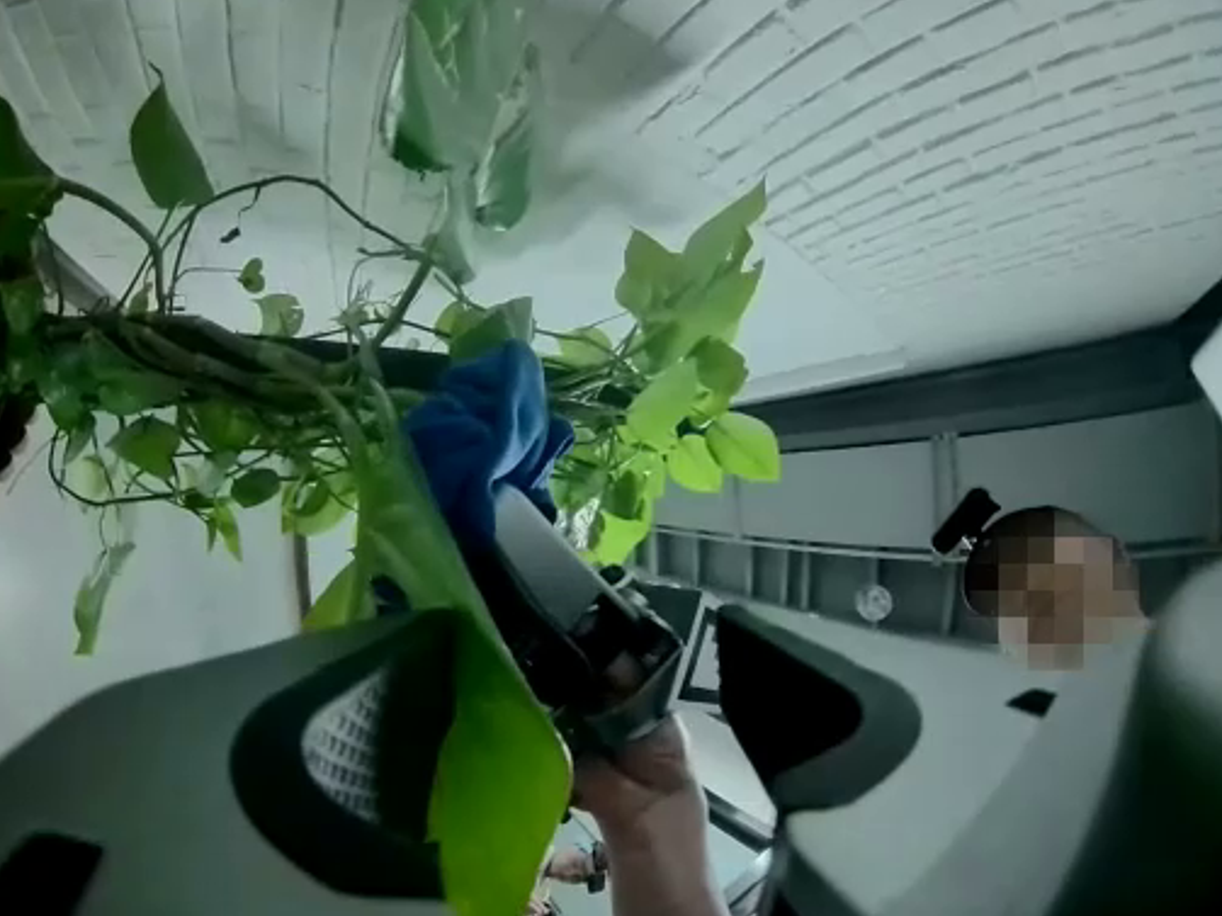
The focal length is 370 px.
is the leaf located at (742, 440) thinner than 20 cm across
Yes
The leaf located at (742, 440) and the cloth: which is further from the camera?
The more distant is the leaf.
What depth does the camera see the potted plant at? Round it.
Its depth is about 36 cm.
